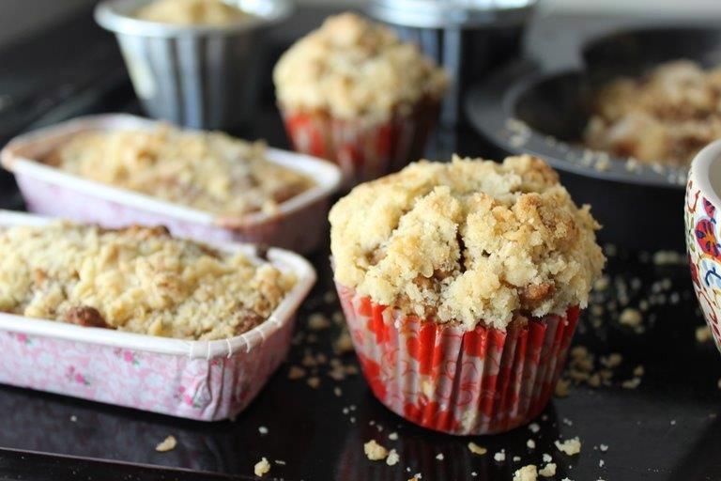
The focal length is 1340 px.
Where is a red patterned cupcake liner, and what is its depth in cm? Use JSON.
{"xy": [458, 365], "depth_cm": 37.3}
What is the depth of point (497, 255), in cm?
36.1
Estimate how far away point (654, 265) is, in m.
0.47
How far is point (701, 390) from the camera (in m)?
0.41
